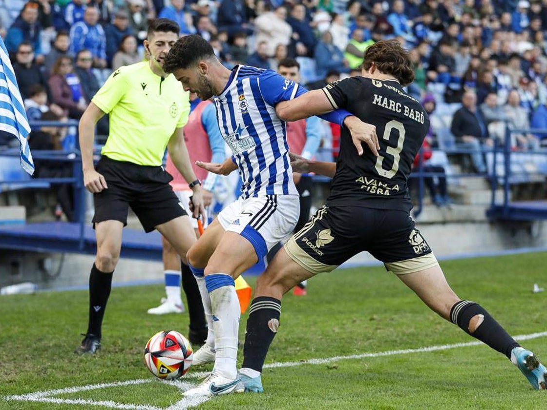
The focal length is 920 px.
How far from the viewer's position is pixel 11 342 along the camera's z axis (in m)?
7.19

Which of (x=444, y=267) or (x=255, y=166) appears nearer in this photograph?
(x=255, y=166)

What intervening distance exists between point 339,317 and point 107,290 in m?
2.49

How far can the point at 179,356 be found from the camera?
5.56m

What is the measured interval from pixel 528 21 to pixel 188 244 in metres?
23.0

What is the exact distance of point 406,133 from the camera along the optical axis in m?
5.12

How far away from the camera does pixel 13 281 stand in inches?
496

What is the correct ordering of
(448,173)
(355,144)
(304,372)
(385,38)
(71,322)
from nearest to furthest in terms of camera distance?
1. (355,144)
2. (304,372)
3. (71,322)
4. (448,173)
5. (385,38)

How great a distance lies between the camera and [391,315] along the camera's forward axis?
8.53 m

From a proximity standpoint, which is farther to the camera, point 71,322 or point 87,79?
point 87,79

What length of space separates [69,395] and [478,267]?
8.57 metres

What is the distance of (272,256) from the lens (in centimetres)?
1073

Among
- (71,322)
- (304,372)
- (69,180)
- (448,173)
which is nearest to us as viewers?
(304,372)

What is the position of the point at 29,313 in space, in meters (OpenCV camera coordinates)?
(-2.34, 1.04, 8.82)

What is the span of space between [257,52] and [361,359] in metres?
11.3

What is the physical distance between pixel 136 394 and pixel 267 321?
0.84 meters

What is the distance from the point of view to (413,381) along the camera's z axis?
18.0 feet

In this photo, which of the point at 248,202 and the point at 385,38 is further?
the point at 385,38

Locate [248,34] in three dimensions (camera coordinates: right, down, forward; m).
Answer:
(-0.50, -3.40, 18.35)

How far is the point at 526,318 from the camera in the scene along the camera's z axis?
26.9 feet

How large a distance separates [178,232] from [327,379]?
6.01ft

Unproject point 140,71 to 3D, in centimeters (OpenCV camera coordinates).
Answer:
(-99, -99, 685)

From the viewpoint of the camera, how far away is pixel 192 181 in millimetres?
7045
